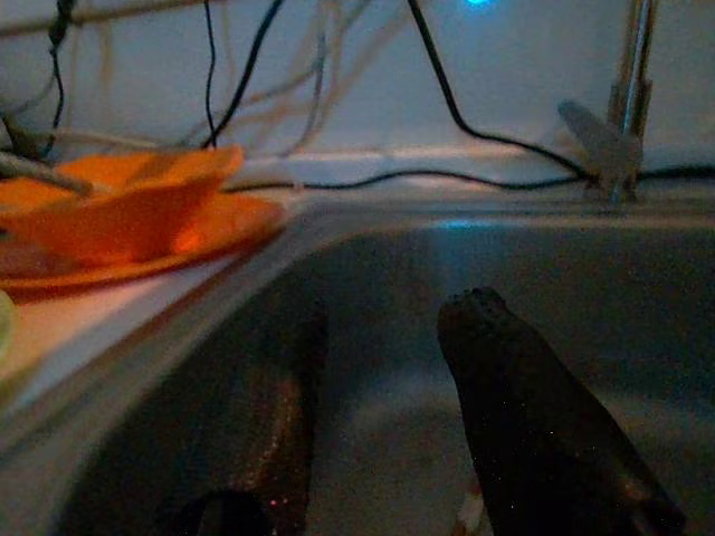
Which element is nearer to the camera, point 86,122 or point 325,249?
point 325,249

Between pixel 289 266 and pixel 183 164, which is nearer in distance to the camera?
pixel 289 266

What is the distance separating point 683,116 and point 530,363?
363mm

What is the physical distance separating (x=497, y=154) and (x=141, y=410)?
0.345 metres

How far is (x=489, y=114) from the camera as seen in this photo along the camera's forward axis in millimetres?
397

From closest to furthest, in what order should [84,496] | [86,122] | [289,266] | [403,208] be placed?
[84,496]
[289,266]
[403,208]
[86,122]

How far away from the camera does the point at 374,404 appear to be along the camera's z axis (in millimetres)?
373

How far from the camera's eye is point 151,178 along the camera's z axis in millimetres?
398

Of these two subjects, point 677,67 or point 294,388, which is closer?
point 294,388

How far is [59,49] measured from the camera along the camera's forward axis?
0.499 metres

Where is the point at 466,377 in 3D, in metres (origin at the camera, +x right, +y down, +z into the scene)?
(0.020, 0.021, 0.085)

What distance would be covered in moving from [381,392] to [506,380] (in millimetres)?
323

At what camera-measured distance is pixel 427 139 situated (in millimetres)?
427

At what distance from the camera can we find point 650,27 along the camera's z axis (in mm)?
299

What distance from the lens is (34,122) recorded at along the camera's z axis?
562 millimetres

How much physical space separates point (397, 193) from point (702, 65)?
0.796ft

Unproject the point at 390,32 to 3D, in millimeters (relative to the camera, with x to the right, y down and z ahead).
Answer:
(29, -202, 391)

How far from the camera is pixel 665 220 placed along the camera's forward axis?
312 mm

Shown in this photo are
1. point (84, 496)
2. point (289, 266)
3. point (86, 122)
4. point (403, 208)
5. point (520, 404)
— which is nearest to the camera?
point (520, 404)

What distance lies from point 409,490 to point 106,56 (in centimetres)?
52.4

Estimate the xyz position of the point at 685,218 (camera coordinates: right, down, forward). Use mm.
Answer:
(227, -32, 311)

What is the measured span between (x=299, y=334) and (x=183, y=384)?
157 mm

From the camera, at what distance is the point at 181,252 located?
0.974 ft
